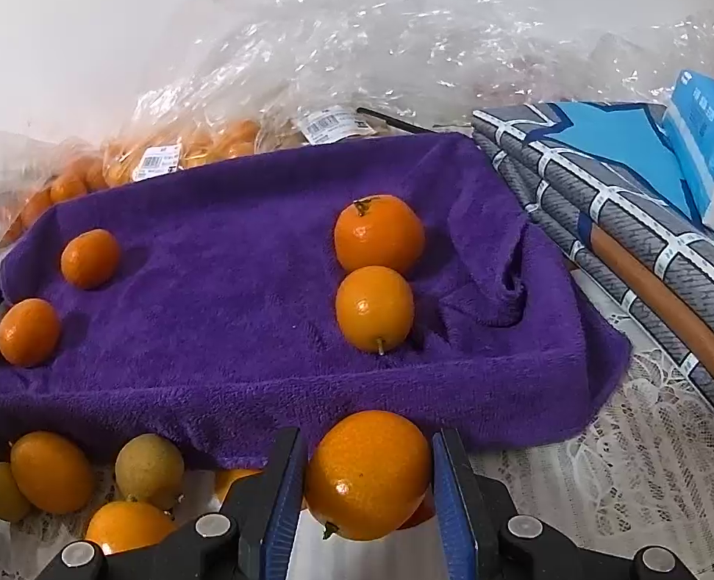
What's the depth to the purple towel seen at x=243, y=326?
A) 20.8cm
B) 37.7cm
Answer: A
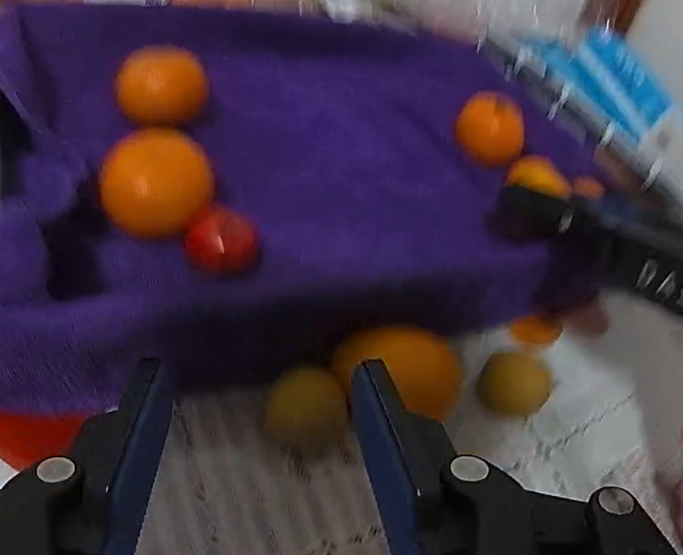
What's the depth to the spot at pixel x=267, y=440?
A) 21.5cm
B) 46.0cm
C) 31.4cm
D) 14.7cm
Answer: D
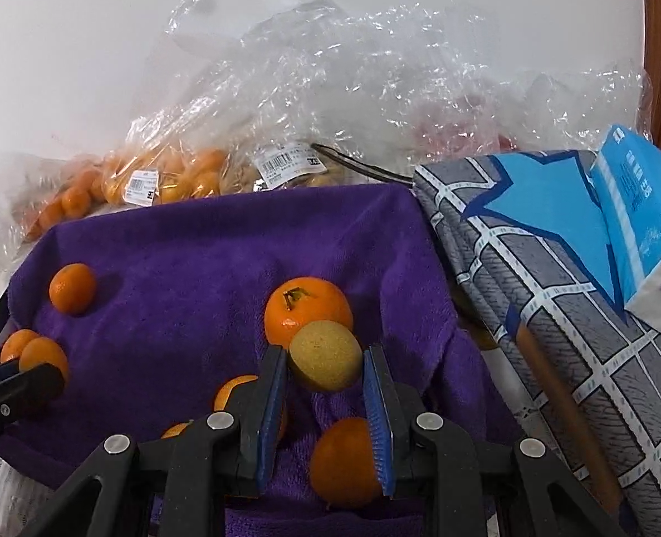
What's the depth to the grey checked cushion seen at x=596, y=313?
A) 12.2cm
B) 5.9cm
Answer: A
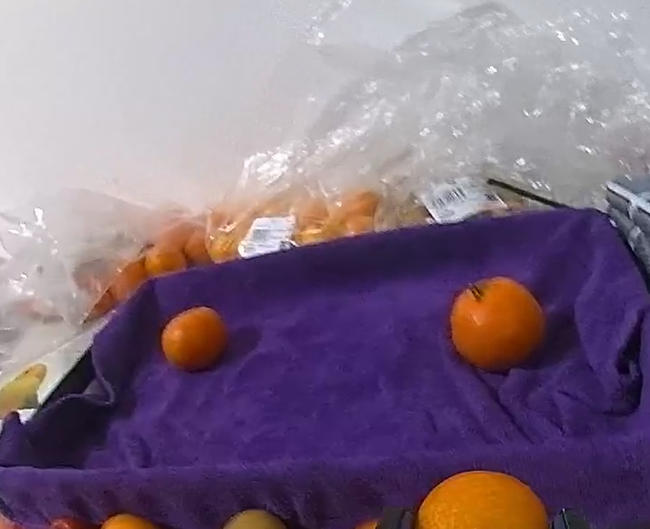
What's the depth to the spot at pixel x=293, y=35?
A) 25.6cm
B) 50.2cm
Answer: B
